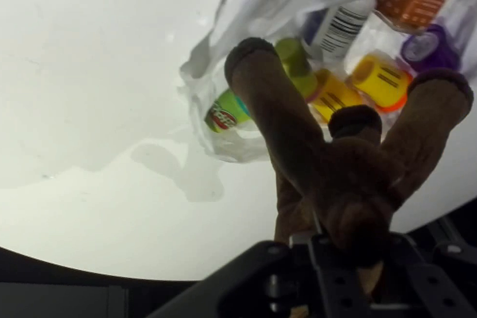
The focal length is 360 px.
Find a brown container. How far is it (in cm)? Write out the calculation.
Location: (408, 15)
Edge pixels: (380, 16), (435, 16)
Size in pixels = 435 - 380 = 55 px
Real size ≈ 5.0 cm
Distance = focal length · real size / size in pixels = 360 · 5.0 / 55 = 32.7 cm
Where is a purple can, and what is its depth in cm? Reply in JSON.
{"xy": [427, 51], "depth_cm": 38.3}
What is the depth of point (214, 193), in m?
0.562
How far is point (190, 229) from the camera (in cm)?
63.8
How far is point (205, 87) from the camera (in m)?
0.341
